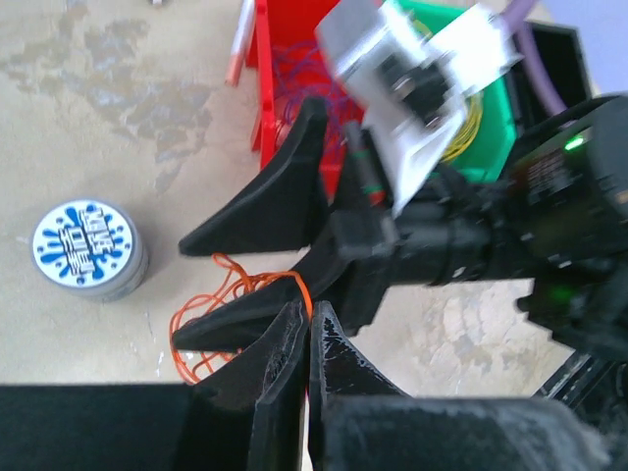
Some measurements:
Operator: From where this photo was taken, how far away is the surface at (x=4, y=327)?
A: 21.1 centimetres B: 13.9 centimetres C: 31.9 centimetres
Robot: C
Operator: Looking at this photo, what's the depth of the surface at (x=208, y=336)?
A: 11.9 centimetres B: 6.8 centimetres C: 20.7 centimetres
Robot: C
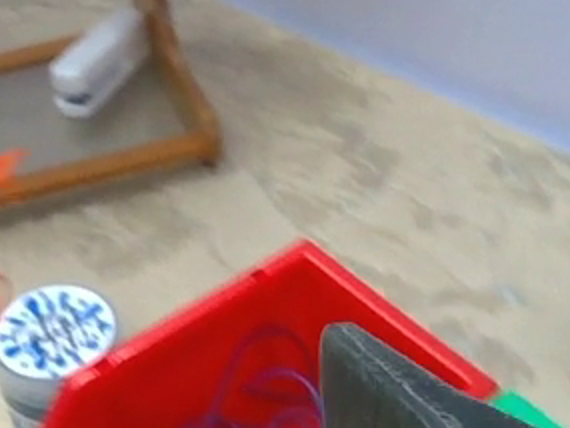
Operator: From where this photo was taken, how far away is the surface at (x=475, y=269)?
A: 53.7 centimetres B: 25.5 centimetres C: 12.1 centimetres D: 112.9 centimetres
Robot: A
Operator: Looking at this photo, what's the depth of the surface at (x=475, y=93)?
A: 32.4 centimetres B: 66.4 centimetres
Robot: B
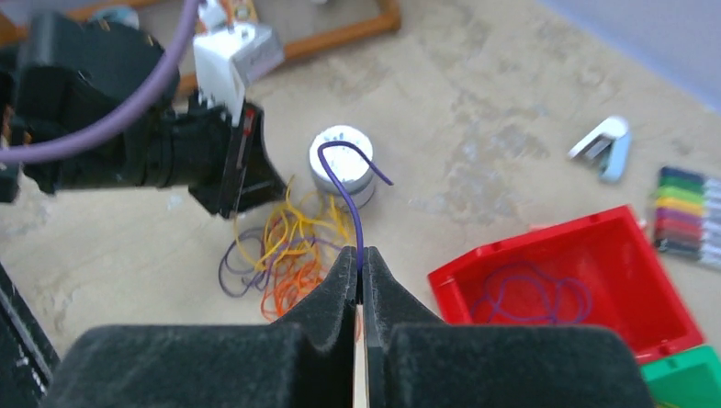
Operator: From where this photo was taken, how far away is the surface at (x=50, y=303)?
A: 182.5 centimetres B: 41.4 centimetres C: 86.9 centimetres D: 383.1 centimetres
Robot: B
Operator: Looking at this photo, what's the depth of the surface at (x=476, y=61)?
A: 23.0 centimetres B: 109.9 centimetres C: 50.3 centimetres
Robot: C
